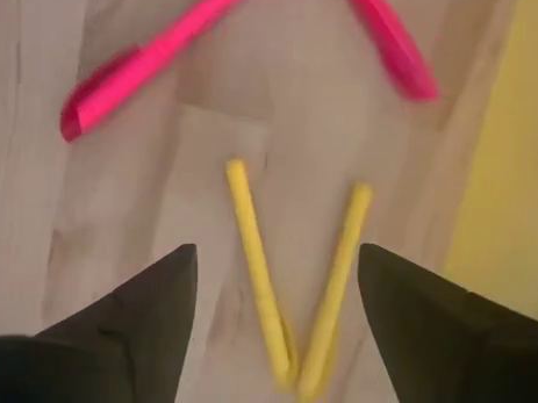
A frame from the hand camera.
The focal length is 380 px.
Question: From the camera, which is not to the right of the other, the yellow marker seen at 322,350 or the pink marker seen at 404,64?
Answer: The yellow marker.

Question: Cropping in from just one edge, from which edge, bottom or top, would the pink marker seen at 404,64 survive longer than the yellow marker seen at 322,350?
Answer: Bottom.

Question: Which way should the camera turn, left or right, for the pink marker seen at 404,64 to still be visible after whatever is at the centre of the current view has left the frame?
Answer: Right.

